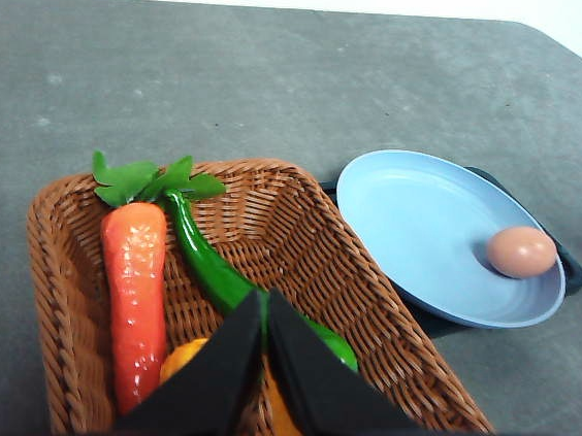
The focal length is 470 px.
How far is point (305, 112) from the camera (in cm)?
55.5
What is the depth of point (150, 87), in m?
0.516
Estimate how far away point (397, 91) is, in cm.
65.8
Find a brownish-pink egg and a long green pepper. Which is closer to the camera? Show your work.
Brownish-pink egg: at (519, 250), depth: about 40.1 cm
Long green pepper: at (223, 283), depth: about 30.3 cm
Compare the depths: 30.3 < 40.1
Closer: long green pepper
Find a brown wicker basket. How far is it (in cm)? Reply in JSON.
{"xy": [276, 227], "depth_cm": 36.7}
